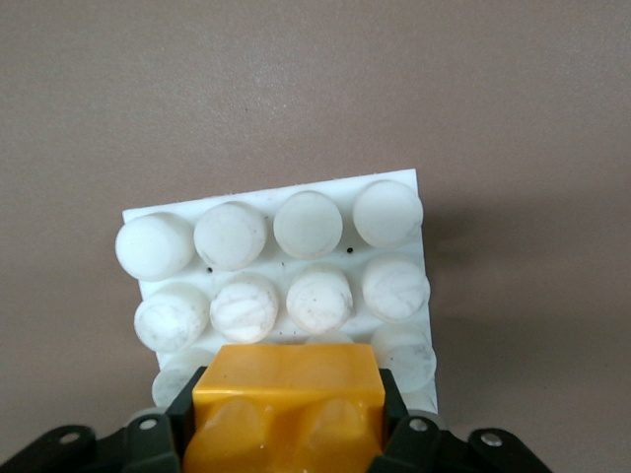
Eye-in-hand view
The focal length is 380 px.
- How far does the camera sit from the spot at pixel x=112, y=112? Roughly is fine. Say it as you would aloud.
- sixteen centimetres
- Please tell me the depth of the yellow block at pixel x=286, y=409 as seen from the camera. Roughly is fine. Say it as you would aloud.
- twelve centimetres
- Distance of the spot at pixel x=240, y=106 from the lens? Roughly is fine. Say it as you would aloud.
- sixteen centimetres
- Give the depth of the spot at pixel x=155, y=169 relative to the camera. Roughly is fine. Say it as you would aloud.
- sixteen centimetres
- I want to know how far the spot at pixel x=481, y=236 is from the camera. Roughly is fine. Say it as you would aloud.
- seventeen centimetres
